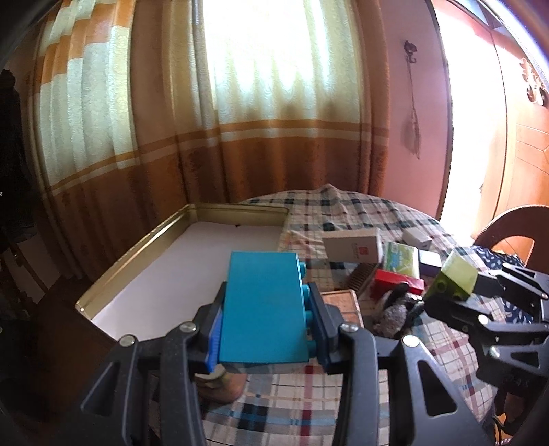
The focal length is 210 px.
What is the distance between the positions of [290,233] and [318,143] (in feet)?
1.563

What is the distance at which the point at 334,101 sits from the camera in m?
0.655

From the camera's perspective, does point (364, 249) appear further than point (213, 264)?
No

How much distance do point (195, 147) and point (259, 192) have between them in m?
0.307

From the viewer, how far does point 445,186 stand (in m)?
0.829

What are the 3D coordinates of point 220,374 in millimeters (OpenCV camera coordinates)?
(-30, 88, 109)

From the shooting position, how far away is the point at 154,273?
0.269 m

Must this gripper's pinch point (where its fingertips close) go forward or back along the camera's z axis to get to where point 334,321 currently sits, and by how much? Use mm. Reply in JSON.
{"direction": "back", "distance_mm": 49}

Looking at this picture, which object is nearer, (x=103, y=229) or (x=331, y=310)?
(x=331, y=310)

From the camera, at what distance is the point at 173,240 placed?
0.342 metres

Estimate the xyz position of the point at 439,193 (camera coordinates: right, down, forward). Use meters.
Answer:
(0.947, -0.230, 0.858)

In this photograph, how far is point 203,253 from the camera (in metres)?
0.313

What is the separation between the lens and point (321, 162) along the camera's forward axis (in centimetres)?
72.3

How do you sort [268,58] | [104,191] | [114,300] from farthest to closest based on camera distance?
[104,191]
[268,58]
[114,300]

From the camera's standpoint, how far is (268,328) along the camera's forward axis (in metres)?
0.085

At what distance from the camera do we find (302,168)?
731mm

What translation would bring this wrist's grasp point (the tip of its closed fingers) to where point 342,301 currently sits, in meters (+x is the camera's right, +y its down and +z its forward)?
(0.080, 0.037, 0.079)

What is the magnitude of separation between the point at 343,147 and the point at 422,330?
2.255 ft

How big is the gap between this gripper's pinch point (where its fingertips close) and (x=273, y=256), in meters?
0.027

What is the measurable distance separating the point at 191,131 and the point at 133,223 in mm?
507

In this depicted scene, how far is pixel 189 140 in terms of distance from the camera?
2.277 ft

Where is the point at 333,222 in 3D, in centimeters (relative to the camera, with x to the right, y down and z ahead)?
(12.7, -2.4, 39.8)

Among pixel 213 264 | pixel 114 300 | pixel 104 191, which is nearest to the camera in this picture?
pixel 114 300

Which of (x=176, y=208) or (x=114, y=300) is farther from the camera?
(x=176, y=208)

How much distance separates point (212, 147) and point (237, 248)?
1.705 feet

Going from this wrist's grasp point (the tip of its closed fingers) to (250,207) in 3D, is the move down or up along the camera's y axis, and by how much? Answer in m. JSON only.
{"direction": "up", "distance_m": 0.082}

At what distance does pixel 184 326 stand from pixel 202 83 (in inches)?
30.59
